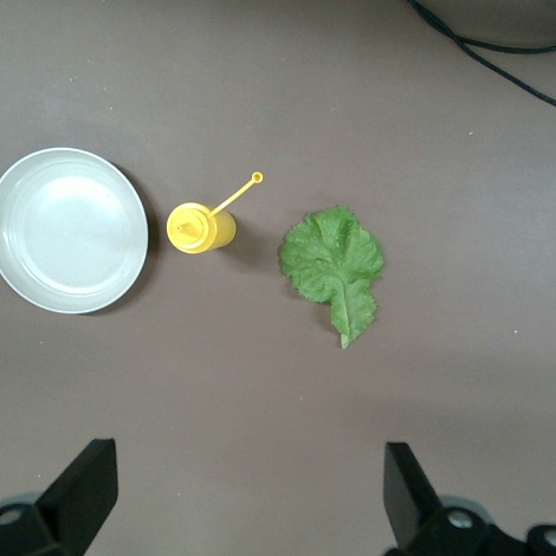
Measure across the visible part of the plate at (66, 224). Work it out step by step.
Real span ≈ 19.8 cm
Endpoints: (66, 148), (66, 312)
Span in the image = 312 - 148 = 164 px
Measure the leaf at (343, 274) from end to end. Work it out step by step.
Real span ≈ 14.3 cm
Endpoints: (301, 221), (374, 313)
Span in the image = √((374 - 301)² + (313 - 221)²) = 117 px
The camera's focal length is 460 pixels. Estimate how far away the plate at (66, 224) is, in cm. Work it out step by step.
Distance from the camera = focal length × real span / span in the image = 460 × 19.8 / 164 = 55.5 cm
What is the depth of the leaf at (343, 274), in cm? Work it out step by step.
Distance from the camera = focal length × real span / span in the image = 460 × 14.3 / 117 = 56.2 cm
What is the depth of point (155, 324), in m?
0.583
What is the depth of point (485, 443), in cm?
58.6
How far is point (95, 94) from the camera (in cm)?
55.0
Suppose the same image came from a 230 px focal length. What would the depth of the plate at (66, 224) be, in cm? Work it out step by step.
Distance from the camera = focal length × real span / span in the image = 230 × 19.8 / 164 = 27.8 cm
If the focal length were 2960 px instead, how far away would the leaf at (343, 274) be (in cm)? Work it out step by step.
Distance from the camera = focal length × real span / span in the image = 2960 × 14.3 / 117 = 361.8 cm
